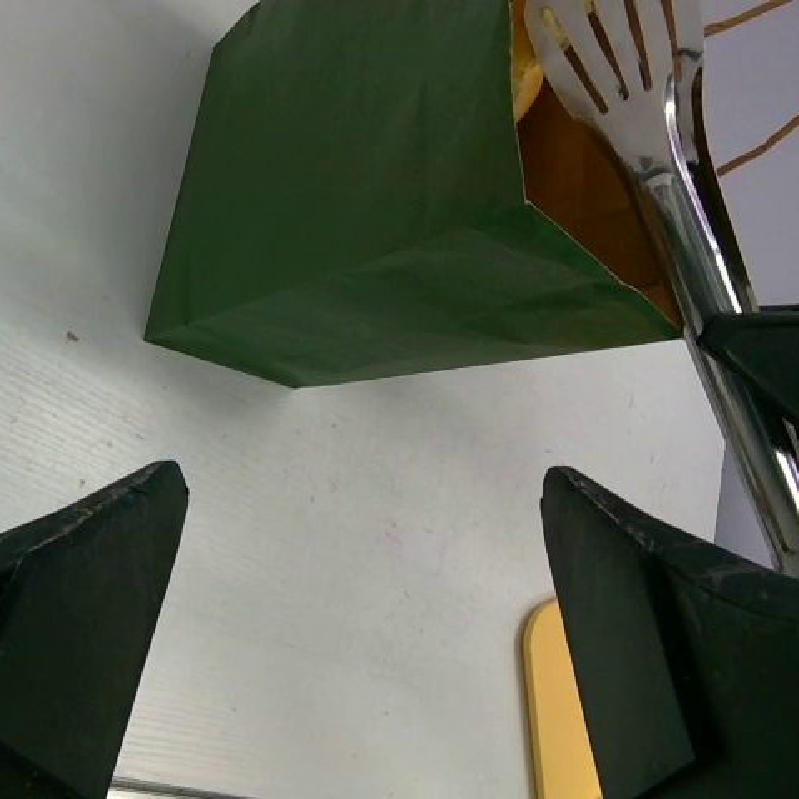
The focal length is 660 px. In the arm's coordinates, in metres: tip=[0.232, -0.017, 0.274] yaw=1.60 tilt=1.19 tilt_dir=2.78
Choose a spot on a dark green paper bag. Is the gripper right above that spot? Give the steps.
Dark green paper bag: pixel (360, 237)
Where the gripper would land: (26, 491)
Error right in the picture ~ 0.051 m
Error up in the picture ~ 0.091 m
Picture right, in the arm's axes = (cos(yaw), sin(yaw)) = (cos(1.60), sin(1.60)) = (-0.029, 1.000)
Picture up, in the arm's axes = (-sin(yaw), cos(yaw)) = (-1.000, -0.029)
Move = error right * picture right + error up * picture up = 0.051 * (-0.029, 1.000) + 0.091 * (-1.000, -0.029) = (-0.092, 0.048) m
Target = tip + move = (0.232, -0.017) + (-0.092, 0.048) = (0.140, 0.031) m
Distance to move = sqrt((-0.092)**2 + 0.048**2) = 0.104 m
Lined up (within 0.02 m)? 0.104 >= 0.02, so no
